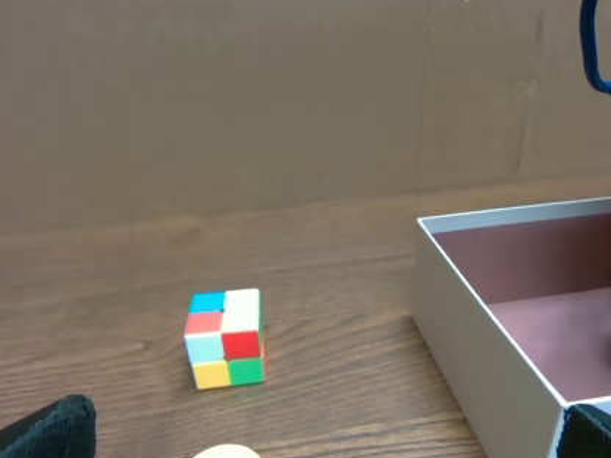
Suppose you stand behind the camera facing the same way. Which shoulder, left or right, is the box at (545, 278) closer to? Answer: Right.
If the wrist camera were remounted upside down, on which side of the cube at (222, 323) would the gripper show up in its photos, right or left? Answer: Left.
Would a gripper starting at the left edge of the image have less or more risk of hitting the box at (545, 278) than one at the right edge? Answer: Less.
